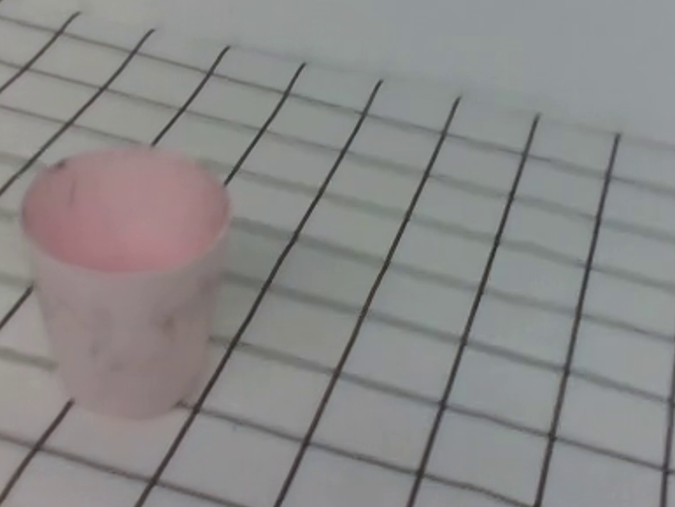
- So how far away from us is the surface at (85, 427) in this picture, in m? Just the number.
= 0.419
- What's the straight distance from the surface at (206, 28) over to the surface at (269, 421), in m? Just the number.
= 0.289
- the camera and the surface at (269, 421) more than 0.9 meters apart? Return a boolean.
= false
- please estimate depth for the surface at (668, 160)
Report lengths in m. Just the number.
= 0.596
- For this image, determine the depth of the surface at (383, 186). Report lengths in m. Just the number.
= 0.551
- closer one? the surface at (502, 230) / the surface at (206, 28)
= surface at (502, 230)
- The surface at (383, 186) is how far from the surface at (668, 160), in m? Just the number.
= 0.170
- Compute the depth of the surface at (92, 120) in camera coordinates. Report lengths in m. Just the number.
= 0.569
